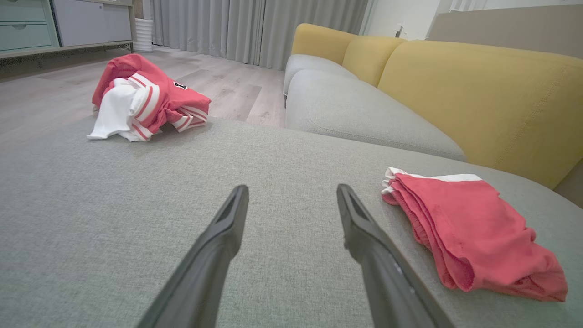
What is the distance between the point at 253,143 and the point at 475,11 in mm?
1687

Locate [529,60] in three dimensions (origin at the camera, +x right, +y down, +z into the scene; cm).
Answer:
(72.8, -31.7, 64.7)

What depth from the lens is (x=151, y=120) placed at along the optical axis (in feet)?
0.980

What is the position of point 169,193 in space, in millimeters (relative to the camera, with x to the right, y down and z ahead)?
(-129, 31, 233)

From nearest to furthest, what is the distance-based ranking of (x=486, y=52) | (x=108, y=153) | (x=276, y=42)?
1. (x=108, y=153)
2. (x=486, y=52)
3. (x=276, y=42)

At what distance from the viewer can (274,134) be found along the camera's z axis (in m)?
0.421

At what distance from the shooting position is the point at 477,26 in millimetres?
1231

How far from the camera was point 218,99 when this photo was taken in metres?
1.747

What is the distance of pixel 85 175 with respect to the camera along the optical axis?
0.775 feet

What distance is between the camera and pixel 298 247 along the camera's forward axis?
0.206m

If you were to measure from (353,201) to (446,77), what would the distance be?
114.7 centimetres

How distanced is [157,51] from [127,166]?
3.458 m

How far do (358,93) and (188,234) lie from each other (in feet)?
3.257

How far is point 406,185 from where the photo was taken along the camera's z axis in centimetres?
25.5

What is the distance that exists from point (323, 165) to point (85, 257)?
0.284 meters

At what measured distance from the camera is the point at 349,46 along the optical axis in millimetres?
2534

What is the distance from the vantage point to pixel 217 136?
365 mm

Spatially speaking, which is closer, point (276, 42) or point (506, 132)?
point (506, 132)

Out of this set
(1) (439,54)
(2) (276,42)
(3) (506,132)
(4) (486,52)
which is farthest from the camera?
(2) (276,42)

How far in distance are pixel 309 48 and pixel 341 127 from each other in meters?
2.366

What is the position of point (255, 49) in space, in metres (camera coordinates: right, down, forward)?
(-0.544, -1.758, 3.475)

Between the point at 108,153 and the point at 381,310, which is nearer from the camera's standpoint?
the point at 381,310

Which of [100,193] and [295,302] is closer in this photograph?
[295,302]
